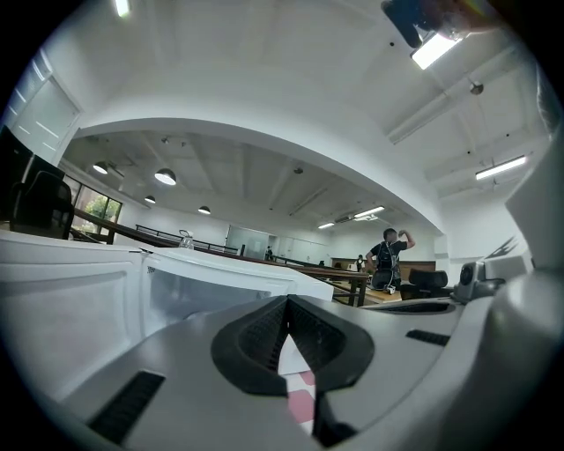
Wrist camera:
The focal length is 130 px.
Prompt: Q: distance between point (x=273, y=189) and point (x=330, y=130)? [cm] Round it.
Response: 288 cm

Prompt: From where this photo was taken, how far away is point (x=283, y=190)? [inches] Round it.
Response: 159 in

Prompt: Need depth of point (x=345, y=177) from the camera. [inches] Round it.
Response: 59 in

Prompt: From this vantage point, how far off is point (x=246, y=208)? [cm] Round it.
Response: 492 cm

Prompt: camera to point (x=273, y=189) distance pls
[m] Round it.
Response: 4.12 m

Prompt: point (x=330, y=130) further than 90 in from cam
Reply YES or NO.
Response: NO

